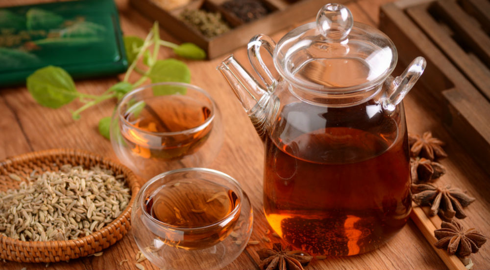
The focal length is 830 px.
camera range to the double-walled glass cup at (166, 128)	20.5 inches
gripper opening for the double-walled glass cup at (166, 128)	2.8 inches
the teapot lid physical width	2.4 inches
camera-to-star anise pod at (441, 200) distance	18.8 inches
